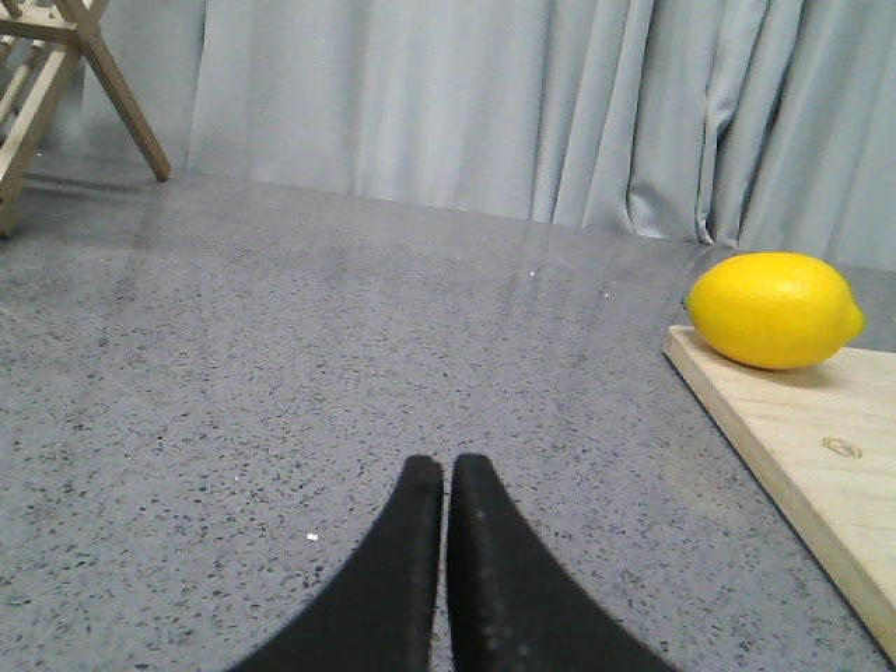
Input: What depth would a depth sensor at the camera report for the pale wooden cutting board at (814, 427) in centimetres? Roughly is fine. Format: JSON
Output: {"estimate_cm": 34}
Input: Does the pale wooden cutting board lie left or right of the jaws? Format: JSON
Output: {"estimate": "right"}
